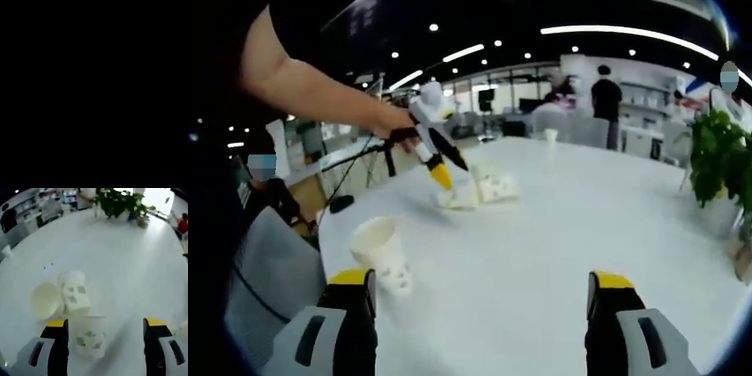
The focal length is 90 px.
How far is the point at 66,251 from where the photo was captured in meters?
0.331

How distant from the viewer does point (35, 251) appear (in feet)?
1.175

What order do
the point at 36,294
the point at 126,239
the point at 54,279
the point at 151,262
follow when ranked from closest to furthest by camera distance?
1. the point at 36,294
2. the point at 54,279
3. the point at 151,262
4. the point at 126,239

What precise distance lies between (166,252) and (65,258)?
0.508 metres

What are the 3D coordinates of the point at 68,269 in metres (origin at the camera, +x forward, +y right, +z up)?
(0.278, -0.083, 0.042)

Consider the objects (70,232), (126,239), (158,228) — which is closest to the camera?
(126,239)

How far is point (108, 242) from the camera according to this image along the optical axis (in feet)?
1.173

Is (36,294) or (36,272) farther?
(36,272)

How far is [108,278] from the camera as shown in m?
0.252

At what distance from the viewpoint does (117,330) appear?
0.574 feet

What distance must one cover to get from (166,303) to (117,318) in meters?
0.171

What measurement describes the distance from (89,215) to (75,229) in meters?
0.366

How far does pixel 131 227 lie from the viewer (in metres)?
0.478

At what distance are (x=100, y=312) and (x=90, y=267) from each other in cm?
14.6

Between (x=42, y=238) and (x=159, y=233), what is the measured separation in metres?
0.902

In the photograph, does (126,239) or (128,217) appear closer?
(126,239)

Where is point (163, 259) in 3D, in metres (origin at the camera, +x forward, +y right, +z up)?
(0.304, 0.325, 0.110)

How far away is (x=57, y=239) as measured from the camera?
401mm

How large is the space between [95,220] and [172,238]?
72.2 cm

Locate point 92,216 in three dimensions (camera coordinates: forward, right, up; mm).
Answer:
(629, -32, 601)

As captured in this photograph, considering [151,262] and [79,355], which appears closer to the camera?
[79,355]

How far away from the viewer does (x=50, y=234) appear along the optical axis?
1.482ft

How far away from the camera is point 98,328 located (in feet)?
0.448
